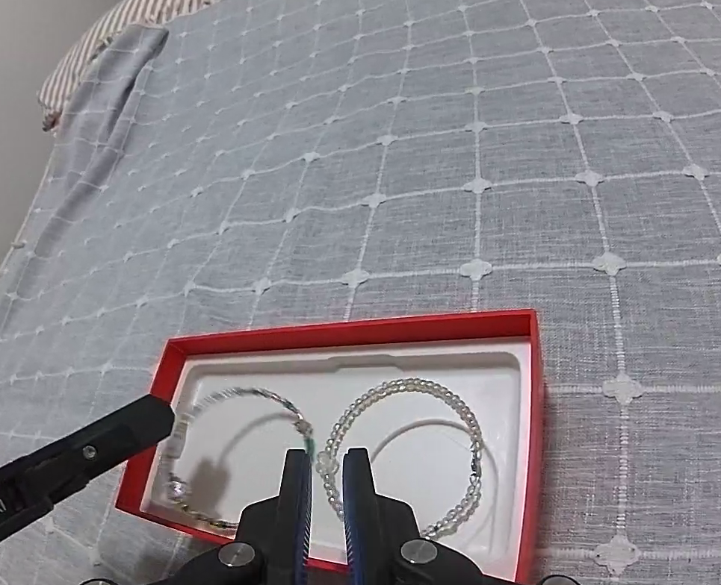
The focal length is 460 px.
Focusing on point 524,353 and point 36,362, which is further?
point 36,362

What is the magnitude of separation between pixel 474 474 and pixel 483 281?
0.116 m

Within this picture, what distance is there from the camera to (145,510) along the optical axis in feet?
0.589

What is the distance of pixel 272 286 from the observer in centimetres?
30.4

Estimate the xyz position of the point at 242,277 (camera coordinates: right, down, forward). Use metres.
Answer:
(-0.085, -0.012, 0.326)

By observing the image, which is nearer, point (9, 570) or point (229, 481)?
point (229, 481)

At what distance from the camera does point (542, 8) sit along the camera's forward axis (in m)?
0.416

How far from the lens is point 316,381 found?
0.639ft

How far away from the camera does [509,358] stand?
0.160m

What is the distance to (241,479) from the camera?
18.2 cm

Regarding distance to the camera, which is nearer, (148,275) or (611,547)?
(611,547)

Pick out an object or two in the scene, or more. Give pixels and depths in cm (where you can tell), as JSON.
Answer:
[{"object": "clear beaded bracelet", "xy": [417, 388]}, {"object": "red jewelry box", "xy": [529, 433], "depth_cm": 14.0}, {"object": "multicolour beaded bracelet", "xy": [260, 399]}]

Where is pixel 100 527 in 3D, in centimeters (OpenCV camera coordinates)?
(-17.0, 15.0, 23.6)

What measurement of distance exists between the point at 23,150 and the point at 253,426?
186.7 centimetres

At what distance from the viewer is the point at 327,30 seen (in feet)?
1.955

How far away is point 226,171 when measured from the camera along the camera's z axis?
0.455 metres

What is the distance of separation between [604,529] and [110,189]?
73.4cm

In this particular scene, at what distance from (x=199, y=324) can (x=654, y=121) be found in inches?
14.14
